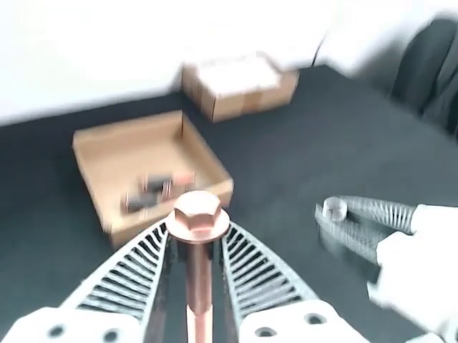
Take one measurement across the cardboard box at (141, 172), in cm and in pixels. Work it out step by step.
Physical size ≈ 17.6 cm
Opposite edges: (89, 192), (208, 147)
Apparent size = √((208 - 89)² + (192 - 147)²) = 127 px
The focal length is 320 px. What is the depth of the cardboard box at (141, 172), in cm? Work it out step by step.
Distance from the camera = focal length × physical size / apparent size = 320 × 17.6 / 127 = 44.3 cm
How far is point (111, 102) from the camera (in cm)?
59.7
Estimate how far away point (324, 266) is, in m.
0.415
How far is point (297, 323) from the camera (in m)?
0.071
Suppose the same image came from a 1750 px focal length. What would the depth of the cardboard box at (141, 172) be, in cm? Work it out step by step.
Distance from the camera = focal length × physical size / apparent size = 1750 × 17.6 / 127 = 242.5 cm
